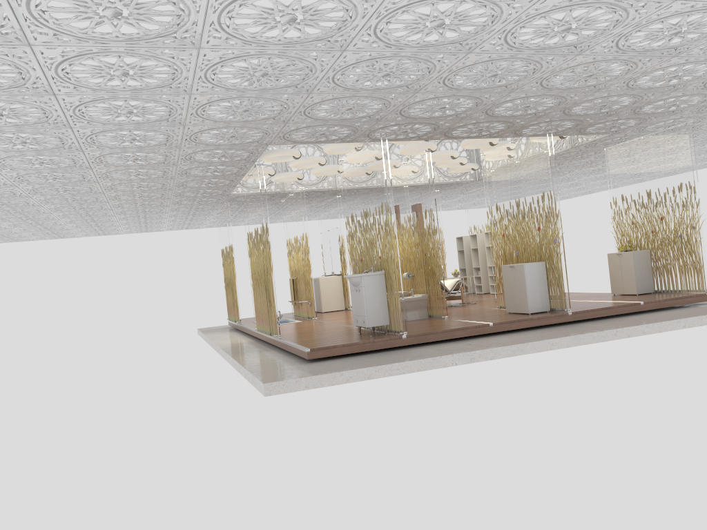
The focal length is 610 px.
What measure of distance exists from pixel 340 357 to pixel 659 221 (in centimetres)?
600

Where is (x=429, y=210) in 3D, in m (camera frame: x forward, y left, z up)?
(9.41, -1.17, 0.83)

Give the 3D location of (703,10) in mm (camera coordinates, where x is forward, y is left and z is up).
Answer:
(5247, -2997, 2186)

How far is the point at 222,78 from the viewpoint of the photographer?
5780 millimetres

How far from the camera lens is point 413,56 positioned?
5.67 meters

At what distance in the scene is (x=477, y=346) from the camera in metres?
7.22

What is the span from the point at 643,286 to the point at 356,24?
748 centimetres

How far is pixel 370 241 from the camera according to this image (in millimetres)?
8412

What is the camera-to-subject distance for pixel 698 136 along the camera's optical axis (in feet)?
39.1

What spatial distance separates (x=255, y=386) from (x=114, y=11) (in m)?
3.98

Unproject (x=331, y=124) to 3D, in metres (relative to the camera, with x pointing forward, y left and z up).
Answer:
(7.94, 0.28, 1.82)

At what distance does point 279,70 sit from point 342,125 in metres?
2.42

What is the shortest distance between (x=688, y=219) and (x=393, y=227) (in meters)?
4.97

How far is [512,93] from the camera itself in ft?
24.0

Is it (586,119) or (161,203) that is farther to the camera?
(161,203)

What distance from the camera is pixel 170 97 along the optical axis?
616 centimetres

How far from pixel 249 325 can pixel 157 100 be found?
22.1ft

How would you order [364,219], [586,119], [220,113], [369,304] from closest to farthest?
[220,113], [369,304], [364,219], [586,119]

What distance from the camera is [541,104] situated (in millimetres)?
8033

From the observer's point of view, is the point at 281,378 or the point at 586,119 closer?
the point at 281,378

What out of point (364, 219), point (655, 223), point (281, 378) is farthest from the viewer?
point (655, 223)

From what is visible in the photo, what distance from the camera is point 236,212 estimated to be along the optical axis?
16638mm

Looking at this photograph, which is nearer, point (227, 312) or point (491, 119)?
point (491, 119)
